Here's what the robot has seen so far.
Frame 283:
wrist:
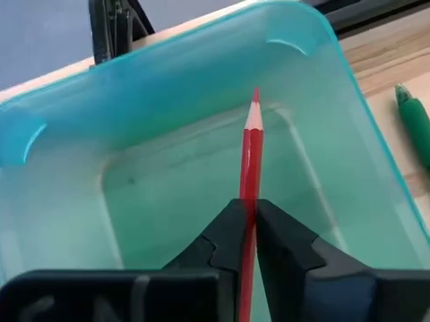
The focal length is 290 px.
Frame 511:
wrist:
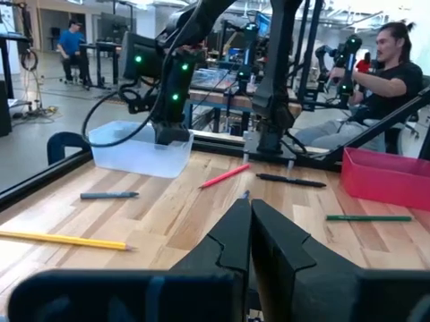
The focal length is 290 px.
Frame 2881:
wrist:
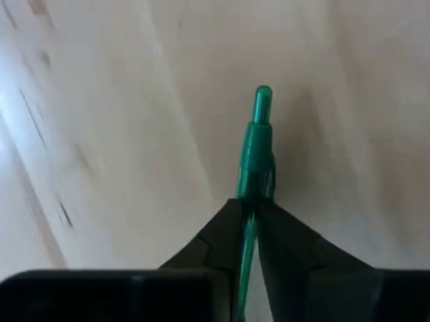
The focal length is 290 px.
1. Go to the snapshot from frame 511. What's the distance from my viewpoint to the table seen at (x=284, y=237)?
0.072 m.
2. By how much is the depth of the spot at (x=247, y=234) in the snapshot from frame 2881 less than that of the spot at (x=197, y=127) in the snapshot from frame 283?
0.057 m.
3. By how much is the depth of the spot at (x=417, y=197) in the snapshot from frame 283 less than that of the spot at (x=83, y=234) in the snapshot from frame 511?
0.241 m.
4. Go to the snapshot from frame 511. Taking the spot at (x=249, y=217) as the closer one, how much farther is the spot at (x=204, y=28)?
0.432 m.
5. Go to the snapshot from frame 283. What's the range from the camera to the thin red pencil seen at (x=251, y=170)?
0.098 m.
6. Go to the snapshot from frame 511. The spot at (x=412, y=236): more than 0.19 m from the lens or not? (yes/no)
Yes.
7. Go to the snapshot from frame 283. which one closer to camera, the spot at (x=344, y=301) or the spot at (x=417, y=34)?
The spot at (x=344, y=301).
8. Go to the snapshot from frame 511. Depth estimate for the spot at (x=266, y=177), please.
0.605 m.
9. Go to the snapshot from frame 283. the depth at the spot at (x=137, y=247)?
0.154 m.
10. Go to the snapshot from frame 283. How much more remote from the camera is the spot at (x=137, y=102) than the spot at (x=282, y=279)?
0.070 m.
